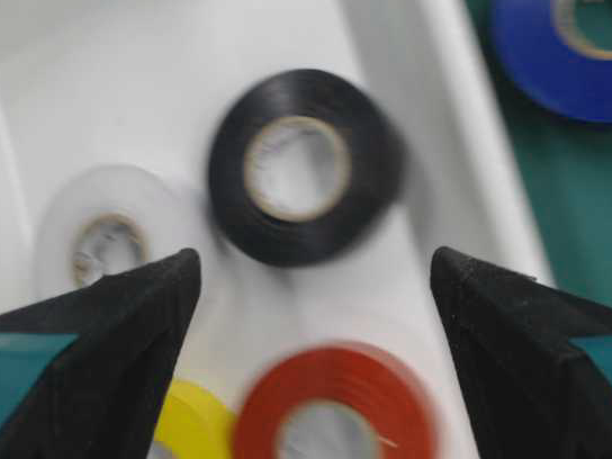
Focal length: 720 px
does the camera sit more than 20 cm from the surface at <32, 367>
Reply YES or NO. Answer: NO
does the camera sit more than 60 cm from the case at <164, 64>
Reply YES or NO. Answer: NO
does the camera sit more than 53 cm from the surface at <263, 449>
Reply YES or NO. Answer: NO
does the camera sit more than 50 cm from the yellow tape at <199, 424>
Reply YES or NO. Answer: NO
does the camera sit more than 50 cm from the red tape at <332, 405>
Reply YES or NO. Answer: NO
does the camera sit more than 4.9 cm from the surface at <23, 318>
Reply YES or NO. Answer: YES
